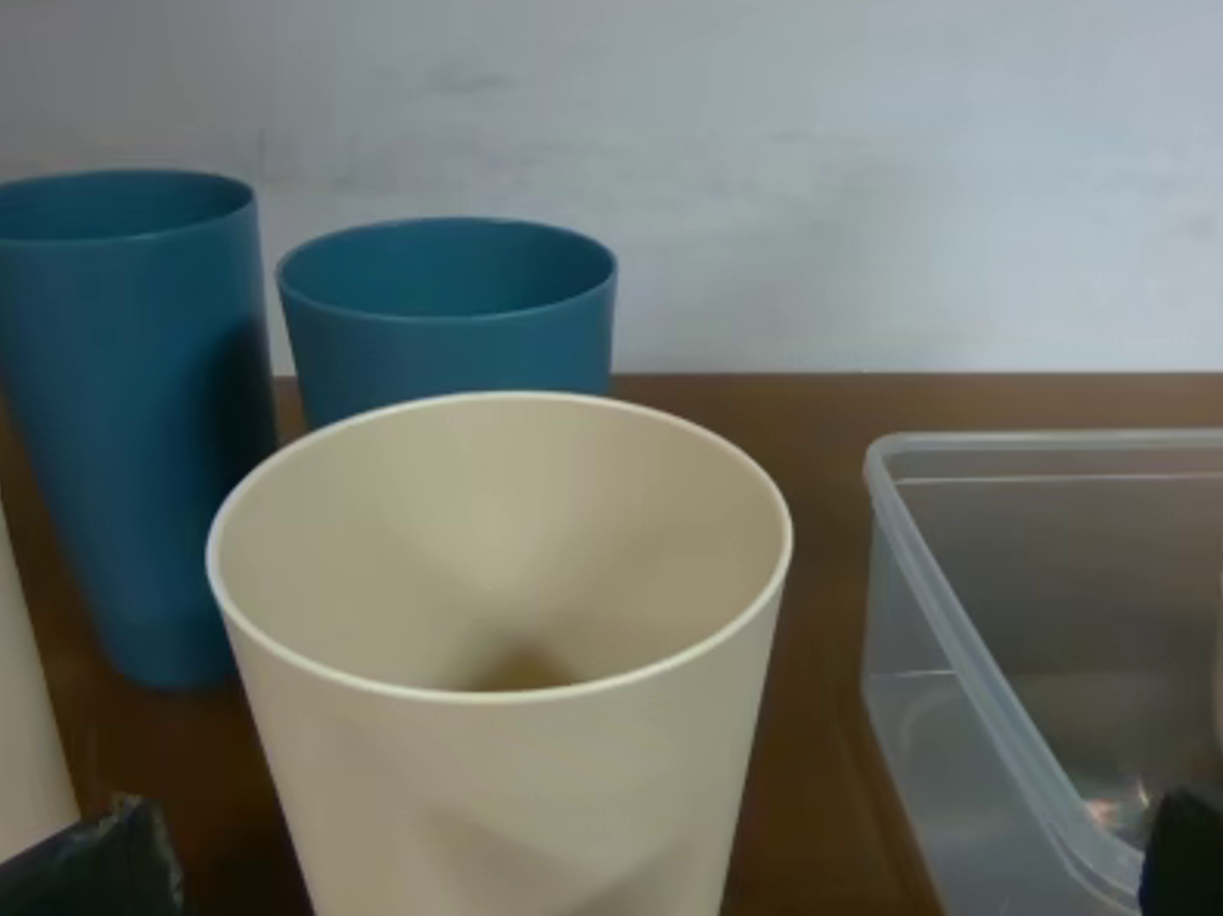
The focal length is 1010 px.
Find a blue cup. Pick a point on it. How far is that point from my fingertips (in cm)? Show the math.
Where the fingertips would meet: pixel (665, 847), depth ≈ 9.5 cm
Blue cup: pixel (107, 265), depth ≈ 27.9 cm
Forward = object depth − fingertip depth = 27.9 − 9.5 = 18.4 cm
Right of the fingertips ≈ -15.7 cm
Down from the fingertips ≈ -9.6 cm
Total distance = √(forward² + right² + down²) = √(18.4² + (-15.7)² + (-9.6)²) = 26.0 cm
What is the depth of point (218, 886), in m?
0.30
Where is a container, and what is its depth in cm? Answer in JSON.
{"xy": [1053, 532], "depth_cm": 35.8}
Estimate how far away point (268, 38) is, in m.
0.53
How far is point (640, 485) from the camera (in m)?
0.20
